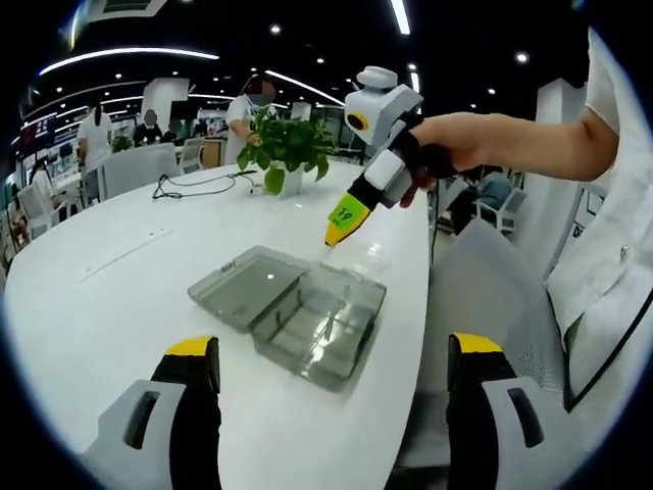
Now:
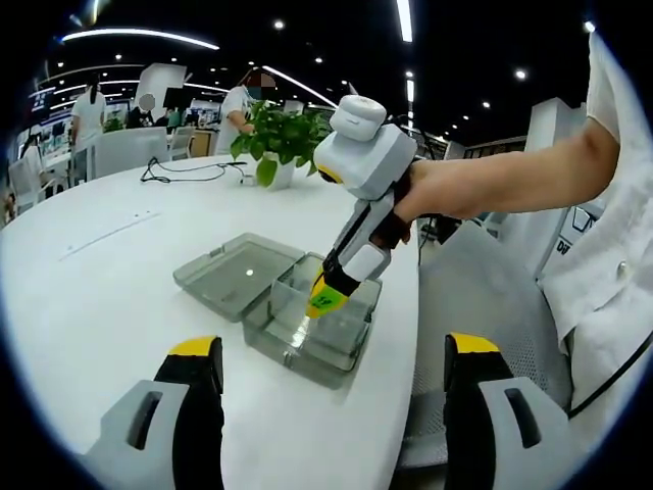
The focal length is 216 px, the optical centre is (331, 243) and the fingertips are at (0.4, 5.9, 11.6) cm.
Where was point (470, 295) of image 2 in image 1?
[479, 295]
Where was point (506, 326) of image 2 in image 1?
[511, 326]
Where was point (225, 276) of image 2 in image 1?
[236, 289]
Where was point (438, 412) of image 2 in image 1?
[441, 413]
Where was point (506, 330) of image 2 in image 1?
[510, 330]
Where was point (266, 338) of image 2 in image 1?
[274, 347]
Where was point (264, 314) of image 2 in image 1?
[273, 325]
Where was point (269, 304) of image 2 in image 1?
[278, 315]
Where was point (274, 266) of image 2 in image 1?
[282, 278]
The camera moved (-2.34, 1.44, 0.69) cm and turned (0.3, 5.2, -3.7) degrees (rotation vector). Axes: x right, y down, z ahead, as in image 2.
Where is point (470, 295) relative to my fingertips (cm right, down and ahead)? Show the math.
Same point in image 1: (479, 295)
Lens distortion: large, but it has little effect on this depth
Corrected for the turn = (479, 295) rotated by (-0.3, -5.2, 3.7) degrees = (449, 302)
Shift in x = 449 - 470 = -21 px
Pixels from centre = 449 - 331 = 118 px
Depth = (focal length × move right - pixels from centre × move ahead) / shift = (216 × (-2.34) - 118 × 0.69) / (-21) = (-505.44 - 81.42) / (-21) = -586.86 / (-21) = 27.9 cm
Right of the camera ≈ 21.9 cm
Down from the camera ≈ 8.1 cm
Offset = (right, down, depth) - fingertips = (21.9, 8.1, 27.9) - (0.4, 5.9, 11.6) = (21.5, 2.2, 16.3) cm
Between the fingers? no
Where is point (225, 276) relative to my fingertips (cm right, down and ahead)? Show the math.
Same point in image 1: (236, 289)
Lens distortion: small
Corrected for the turn = (236, 289) rotated by (-0.3, -5.2, 3.7) degrees = (208, 285)
Shift in x = 208 - 225 = -17 px
Pixels from centre = 208 - 331 = -123 px
Depth = (focal length × move right - pixels from centre × move ahead) / shift = (216 × (-2.34) - (-123) × 0.69) / (-17) = (-505.44 - (-84.87)) / (-17) = -420.57 / (-17) = 24.7 cm
Right of the camera ≈ -13.3 cm
Down from the camera ≈ 4.1 cm
Offset = (right, down, depth) - fingertips = (-13.3, 4.1, 24.7) - (0.4, 5.9, 11.6) = (-13.7, -1.8, 13.1) cm
Between the fingers? no
